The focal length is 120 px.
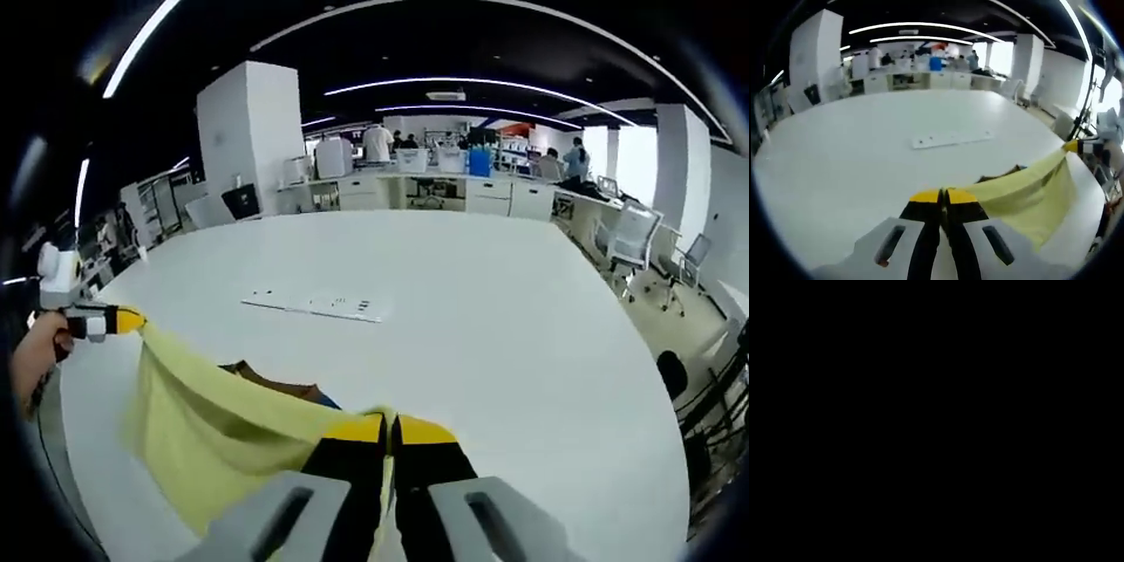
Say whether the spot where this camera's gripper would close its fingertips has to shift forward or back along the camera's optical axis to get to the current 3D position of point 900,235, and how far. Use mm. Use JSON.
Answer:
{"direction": "back", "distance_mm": 75}

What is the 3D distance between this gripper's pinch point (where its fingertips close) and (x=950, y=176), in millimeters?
143

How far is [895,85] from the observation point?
381.3 cm

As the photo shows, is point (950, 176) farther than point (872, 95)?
No

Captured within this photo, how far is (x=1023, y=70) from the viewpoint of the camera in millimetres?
3084

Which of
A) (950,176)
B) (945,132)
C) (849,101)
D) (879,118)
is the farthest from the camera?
(849,101)

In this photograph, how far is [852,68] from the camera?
1.406 meters

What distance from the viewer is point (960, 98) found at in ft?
2.315

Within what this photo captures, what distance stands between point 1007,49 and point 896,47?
5158 millimetres

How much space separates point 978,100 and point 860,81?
11.205 ft

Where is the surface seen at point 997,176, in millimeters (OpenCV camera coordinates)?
(131, 93, 265)

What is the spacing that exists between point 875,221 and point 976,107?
2.026ft

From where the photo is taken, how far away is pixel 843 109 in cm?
52.2

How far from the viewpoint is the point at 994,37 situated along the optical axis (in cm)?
379.0

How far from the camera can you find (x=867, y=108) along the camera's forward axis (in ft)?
1.745

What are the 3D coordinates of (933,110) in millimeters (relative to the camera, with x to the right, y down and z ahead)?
(-37, -116, 536)

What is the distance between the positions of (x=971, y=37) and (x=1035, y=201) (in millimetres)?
7090

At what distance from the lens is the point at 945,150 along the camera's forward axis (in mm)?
331

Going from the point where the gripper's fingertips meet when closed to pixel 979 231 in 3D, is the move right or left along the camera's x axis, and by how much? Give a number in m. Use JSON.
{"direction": "right", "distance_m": 0.023}

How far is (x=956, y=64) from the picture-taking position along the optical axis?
3493 mm

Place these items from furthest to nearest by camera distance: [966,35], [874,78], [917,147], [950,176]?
[966,35], [874,78], [917,147], [950,176]

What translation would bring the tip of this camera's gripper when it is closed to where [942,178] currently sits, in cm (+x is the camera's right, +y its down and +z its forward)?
(0.4, 3.8, 13.1)

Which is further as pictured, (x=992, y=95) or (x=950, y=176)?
(x=992, y=95)

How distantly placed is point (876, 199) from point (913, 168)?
109mm

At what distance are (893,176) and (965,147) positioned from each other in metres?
0.204

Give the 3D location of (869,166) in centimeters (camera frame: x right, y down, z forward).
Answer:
(-17.5, 7.1, 25.7)

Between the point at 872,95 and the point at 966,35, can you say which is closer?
the point at 872,95
